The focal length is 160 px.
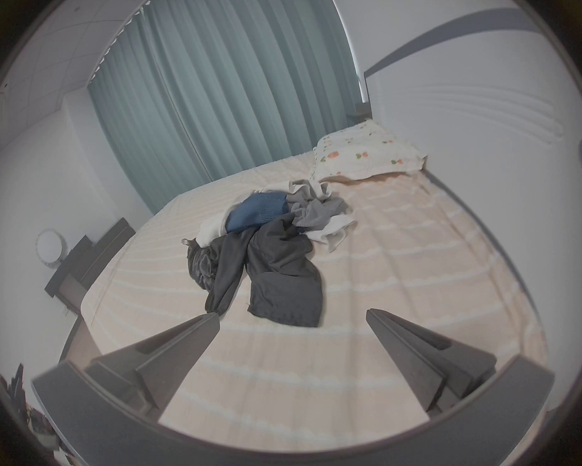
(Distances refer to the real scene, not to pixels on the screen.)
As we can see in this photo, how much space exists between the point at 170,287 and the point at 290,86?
1.575m

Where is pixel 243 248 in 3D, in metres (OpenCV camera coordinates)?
(-0.116, 0.037, 0.387)

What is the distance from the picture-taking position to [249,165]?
1.608 meters

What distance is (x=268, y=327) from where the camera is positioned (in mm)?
267

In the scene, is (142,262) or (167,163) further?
(167,163)

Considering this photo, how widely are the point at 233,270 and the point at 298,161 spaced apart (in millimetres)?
830

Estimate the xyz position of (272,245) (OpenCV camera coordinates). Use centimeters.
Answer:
(-3.9, 2.7, 34.3)

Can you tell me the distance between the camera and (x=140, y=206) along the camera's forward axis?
6.914 ft

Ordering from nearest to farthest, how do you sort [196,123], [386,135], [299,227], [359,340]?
[359,340] < [299,227] < [386,135] < [196,123]

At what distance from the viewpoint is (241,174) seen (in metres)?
1.228

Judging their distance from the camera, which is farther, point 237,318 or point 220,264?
point 220,264

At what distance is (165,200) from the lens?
6.899 feet

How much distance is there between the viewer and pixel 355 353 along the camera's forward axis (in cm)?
19.2

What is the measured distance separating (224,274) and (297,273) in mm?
176

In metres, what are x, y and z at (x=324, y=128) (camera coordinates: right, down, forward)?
(0.307, -0.944, 1.302)

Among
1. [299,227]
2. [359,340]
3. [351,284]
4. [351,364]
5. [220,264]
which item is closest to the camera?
[351,364]

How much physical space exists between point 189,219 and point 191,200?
0.450 meters

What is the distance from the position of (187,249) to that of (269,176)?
0.601m

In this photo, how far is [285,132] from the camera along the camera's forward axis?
1.340 meters

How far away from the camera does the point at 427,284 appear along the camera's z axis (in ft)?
0.755

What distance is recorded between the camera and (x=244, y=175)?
115.9 centimetres

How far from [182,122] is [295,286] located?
2.015m
